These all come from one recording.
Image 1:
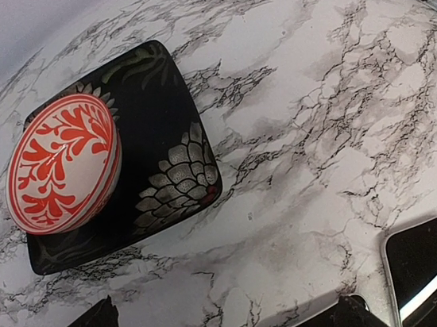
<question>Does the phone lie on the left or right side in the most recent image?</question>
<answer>Right.</answer>
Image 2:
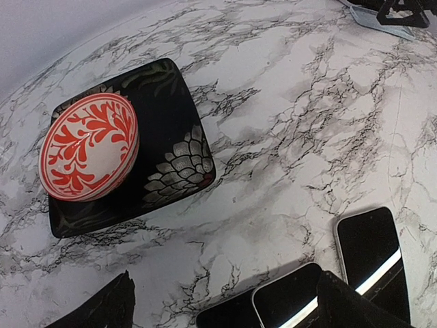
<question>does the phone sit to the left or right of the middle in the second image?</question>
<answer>Right.</answer>
